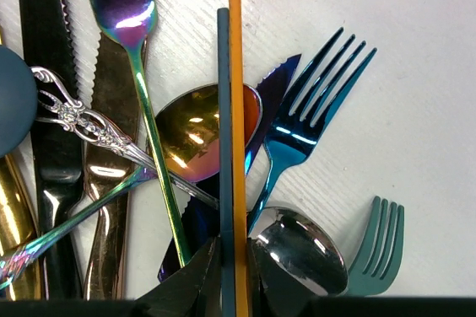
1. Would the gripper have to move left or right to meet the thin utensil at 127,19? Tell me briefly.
Left, I think.
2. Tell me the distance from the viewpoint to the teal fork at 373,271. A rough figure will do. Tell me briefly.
16 centimeters.
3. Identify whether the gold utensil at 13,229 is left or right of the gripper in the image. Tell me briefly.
Left, as far as I can tell.
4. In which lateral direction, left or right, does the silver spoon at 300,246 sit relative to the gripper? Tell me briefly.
right
